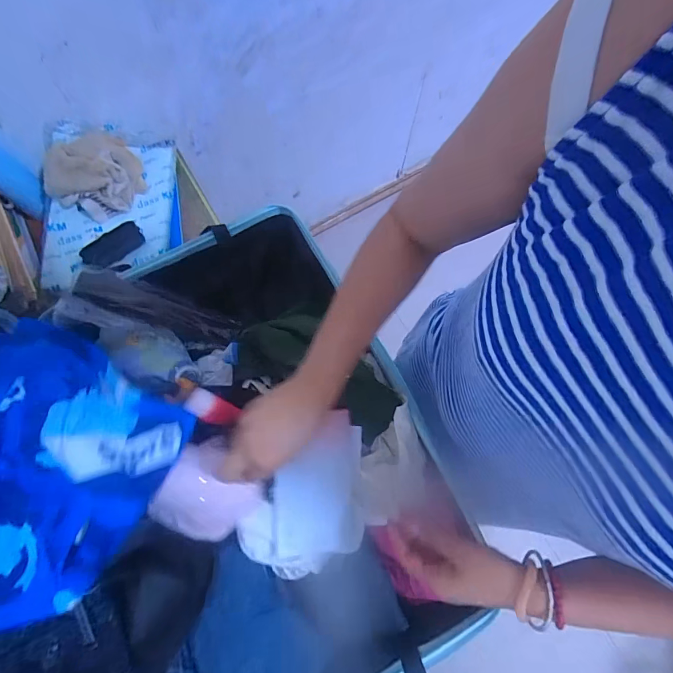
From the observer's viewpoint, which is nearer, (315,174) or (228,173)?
(228,173)

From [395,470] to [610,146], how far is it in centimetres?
44.7

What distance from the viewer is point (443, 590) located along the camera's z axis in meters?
0.39

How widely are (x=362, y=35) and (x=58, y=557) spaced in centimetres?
107.1

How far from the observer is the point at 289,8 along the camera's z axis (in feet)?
2.34

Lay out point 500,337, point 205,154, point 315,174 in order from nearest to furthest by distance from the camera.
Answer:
point 500,337 < point 205,154 < point 315,174

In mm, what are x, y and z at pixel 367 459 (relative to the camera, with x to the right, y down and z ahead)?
(41, 167, 537)

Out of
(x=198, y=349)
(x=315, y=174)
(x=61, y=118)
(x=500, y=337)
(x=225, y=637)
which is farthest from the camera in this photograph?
(x=315, y=174)

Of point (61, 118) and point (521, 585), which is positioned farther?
point (61, 118)

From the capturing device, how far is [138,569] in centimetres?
48.6

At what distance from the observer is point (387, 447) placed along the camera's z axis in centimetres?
54.1

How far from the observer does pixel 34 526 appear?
0.40 meters

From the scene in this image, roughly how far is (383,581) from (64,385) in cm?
48.0

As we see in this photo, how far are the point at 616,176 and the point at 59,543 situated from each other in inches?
21.22

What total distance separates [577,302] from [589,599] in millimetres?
300

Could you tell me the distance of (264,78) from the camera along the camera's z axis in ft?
2.77

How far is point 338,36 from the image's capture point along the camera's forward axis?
826mm

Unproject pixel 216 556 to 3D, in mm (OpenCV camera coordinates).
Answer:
(-159, 288, 515)

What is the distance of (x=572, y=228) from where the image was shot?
198 millimetres

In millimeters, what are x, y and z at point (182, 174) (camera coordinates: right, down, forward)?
(-321, -337, 787)

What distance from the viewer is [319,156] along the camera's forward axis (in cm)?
121.0

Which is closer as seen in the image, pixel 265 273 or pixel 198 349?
pixel 198 349

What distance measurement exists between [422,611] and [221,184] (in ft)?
3.50
